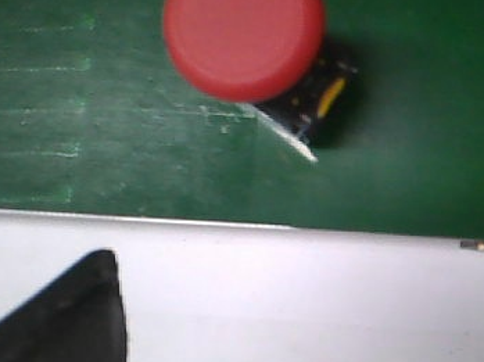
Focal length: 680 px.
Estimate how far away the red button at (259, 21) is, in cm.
16.3
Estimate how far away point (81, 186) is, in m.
0.232
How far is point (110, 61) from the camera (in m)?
0.239
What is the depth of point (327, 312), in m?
0.283
